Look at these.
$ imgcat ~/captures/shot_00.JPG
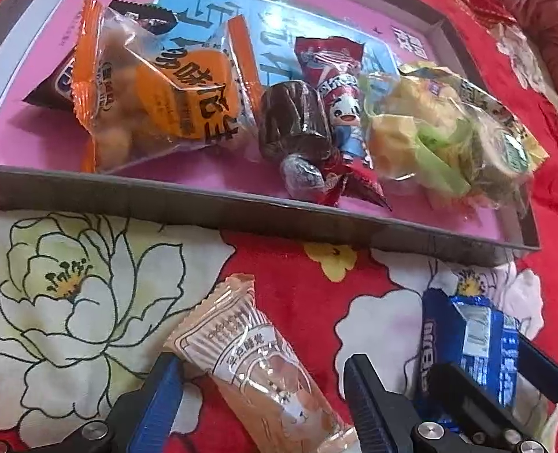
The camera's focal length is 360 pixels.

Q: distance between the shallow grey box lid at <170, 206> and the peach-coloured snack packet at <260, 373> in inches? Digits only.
2.4

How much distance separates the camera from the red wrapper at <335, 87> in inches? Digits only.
5.9

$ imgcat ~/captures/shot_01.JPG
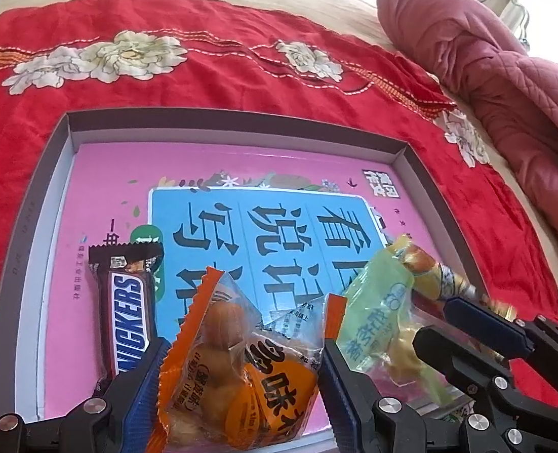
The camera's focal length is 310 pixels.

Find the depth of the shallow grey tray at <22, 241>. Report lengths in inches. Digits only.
4.8

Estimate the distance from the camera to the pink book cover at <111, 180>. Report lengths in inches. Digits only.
7.3

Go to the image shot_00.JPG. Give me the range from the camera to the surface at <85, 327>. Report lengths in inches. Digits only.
4.0

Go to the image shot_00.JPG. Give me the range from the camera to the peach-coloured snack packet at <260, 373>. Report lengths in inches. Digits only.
4.2

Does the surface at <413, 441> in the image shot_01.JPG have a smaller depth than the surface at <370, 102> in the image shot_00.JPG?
yes

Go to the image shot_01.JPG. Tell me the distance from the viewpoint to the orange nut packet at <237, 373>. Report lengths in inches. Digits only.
3.6

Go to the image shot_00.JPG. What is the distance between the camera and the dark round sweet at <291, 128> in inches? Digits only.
5.1

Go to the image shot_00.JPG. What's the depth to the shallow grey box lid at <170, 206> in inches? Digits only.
4.4

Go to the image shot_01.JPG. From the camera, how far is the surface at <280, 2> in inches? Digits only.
22.9

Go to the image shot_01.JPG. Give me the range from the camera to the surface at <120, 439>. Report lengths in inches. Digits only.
2.2

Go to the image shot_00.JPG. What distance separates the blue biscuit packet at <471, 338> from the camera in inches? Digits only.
5.6

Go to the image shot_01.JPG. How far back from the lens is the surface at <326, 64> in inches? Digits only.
15.1

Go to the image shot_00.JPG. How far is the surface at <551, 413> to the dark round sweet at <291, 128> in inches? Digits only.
9.2

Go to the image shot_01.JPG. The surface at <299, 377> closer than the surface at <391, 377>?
yes

